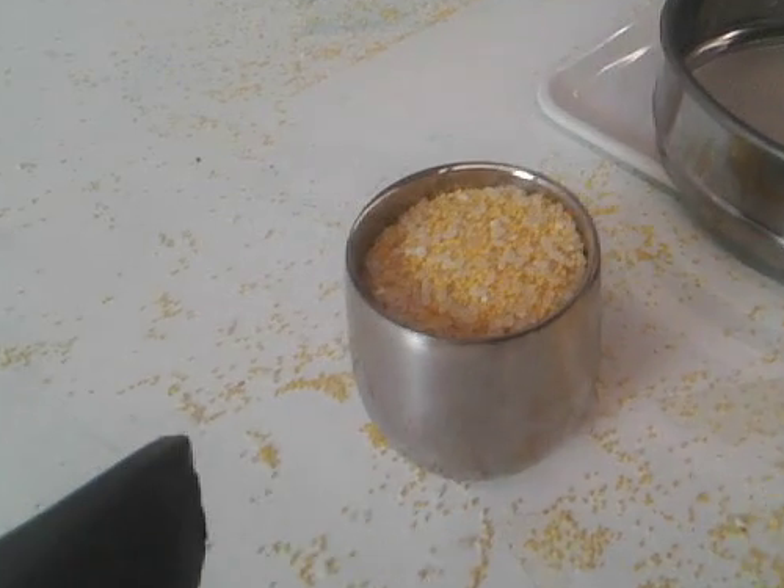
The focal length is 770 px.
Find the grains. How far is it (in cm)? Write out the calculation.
Pixel: (477, 259)
Opposite edges: (366, 269), (583, 254)
Size in pixels = √((583 − 366)² + (269 − 254)²) = 218 px
True size ≈ 5.9 cm
Depth = focal length × true size ÷ size in pixels = 770 × 5.9 ÷ 218 = 20.8 cm
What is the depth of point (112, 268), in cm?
31.1
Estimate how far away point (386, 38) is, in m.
0.417
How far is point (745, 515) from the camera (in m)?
0.235
